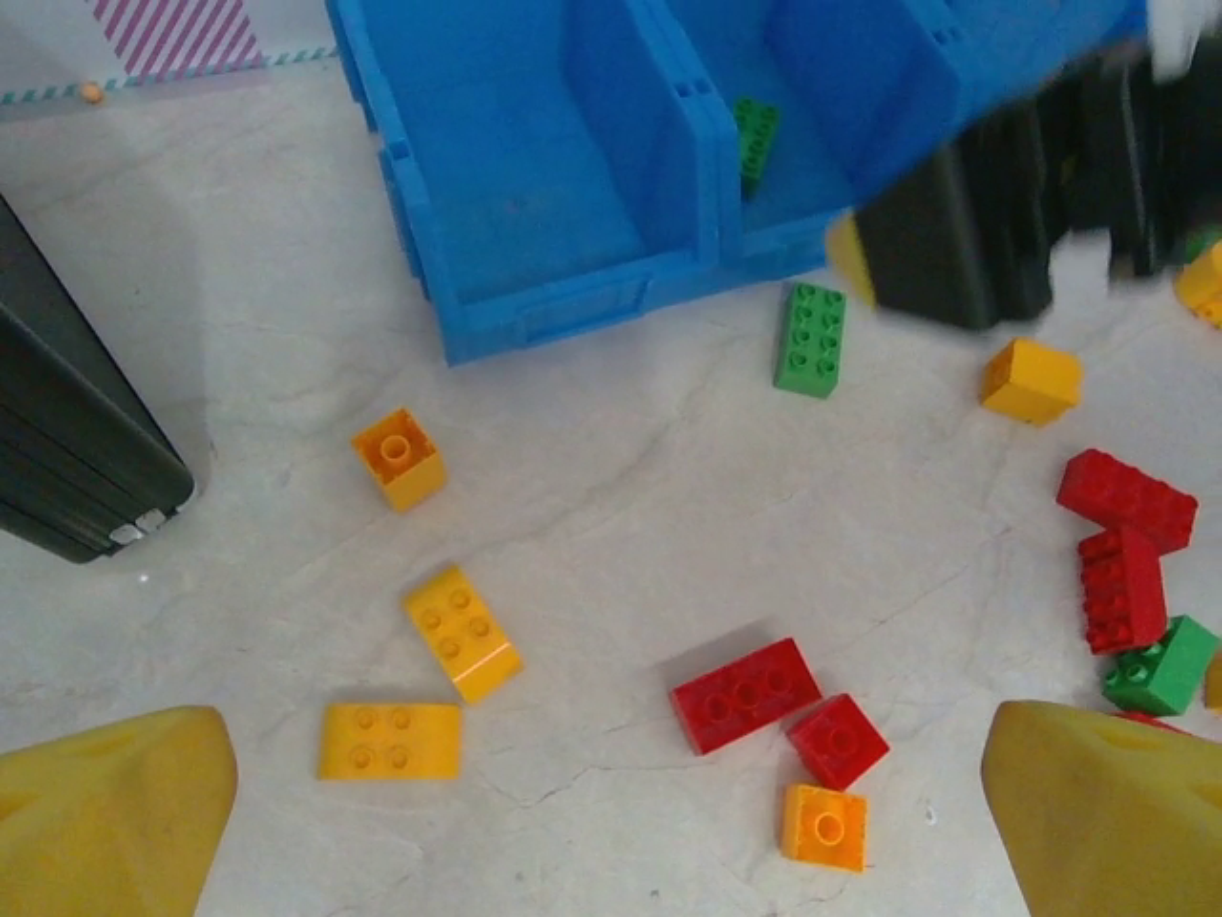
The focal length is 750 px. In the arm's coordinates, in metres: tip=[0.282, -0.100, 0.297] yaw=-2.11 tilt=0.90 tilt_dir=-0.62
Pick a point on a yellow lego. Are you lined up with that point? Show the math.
Yellow lego: at (461, 631)
Going straight down, the gripper lands at: (544, 796)
Offset right in the image ≈ -0.041 m
Offset up in the image ≈ 0.071 m
Image right, in the arm's axes = (cos(yaw), sin(yaw)) = (cos(-2.11), sin(-2.11)) = (-0.513, -0.858)
Image up, in the arm's axes = (-sin(yaw), cos(yaw)) = (0.858, -0.513)
Move = offset right × image right + offset up × image up = -0.041 × (-0.513, -0.858) + 0.071 × (0.858, -0.513) = (0.082, -0.001) m
New position = tip + move = (0.282, -0.100) + (0.082, -0.001) = (0.364, -0.101) m
Length of the move = √(0.082² + (-0.001)²) = 0.082 m
Lined up (within 0.02 m)? 0.082 ≥ 0.02, so no
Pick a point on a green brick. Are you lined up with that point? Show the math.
Green brick: at (1156, 679)
Going straight down, the gripper lands at: (544, 796)
Offset right in the image ≈ 0.291 m
Offset up in the image ≈ 0.049 m
Image right, in the arm's axes = (cos(yaw), sin(yaw)) = (cos(-2.11), sin(-2.11)) = (-0.513, -0.858)
Image up, in the arm's axes = (-sin(yaw), cos(yaw)) = (0.858, -0.513)
Move = offset right × image right + offset up × image up = 0.291 × (-0.513, -0.858) + 0.049 × (0.858, -0.513) = (-0.107, -0.275) m
New position = tip + move = (0.282, -0.100) + (-0.107, -0.275) = (0.175, -0.375) m
Length of the move = √((-0.107)² + (-0.275)²) = 0.295 m
Lined up (within 0.02 m)? 0.295 ≥ 0.02, so no
